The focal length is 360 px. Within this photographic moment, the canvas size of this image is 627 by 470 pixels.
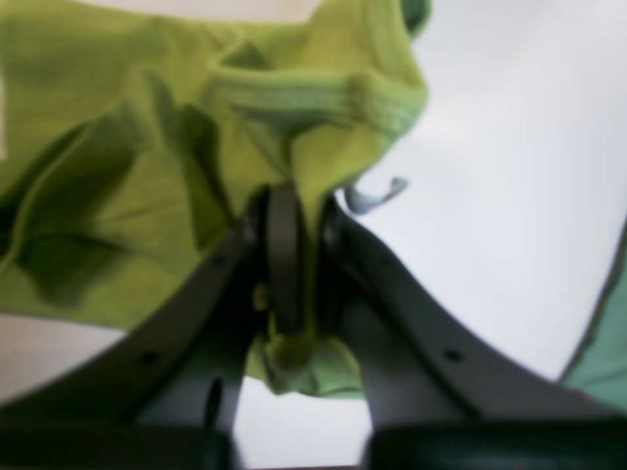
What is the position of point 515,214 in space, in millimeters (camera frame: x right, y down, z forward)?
(120, -12, 215)

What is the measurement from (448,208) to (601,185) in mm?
102

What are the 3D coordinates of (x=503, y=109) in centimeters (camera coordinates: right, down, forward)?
(10.3, -6.9, 19.7)

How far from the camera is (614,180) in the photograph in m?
0.223

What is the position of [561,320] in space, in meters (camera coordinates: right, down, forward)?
(0.166, 0.057, 0.243)

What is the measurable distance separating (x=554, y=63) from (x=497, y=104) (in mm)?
39

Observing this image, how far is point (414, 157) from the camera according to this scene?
194 millimetres

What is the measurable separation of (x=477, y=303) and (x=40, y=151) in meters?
0.247

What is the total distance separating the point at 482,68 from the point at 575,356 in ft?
0.680

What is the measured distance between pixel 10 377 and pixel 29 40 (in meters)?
0.168

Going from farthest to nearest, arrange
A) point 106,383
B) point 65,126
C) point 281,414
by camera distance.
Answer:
point 281,414 > point 65,126 > point 106,383

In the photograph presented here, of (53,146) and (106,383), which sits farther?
(53,146)

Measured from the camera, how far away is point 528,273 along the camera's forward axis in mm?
228

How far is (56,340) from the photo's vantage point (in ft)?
0.593

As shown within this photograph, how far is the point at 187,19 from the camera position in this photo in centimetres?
15.5

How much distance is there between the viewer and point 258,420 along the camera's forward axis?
0.218 m

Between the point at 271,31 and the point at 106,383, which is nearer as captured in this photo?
the point at 106,383

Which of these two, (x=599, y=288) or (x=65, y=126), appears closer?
(x=65, y=126)

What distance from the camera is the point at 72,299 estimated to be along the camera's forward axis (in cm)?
17.4

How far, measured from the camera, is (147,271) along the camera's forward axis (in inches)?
6.89

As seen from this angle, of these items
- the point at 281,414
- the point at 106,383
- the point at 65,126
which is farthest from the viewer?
the point at 281,414

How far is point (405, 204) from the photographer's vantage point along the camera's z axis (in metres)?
0.200
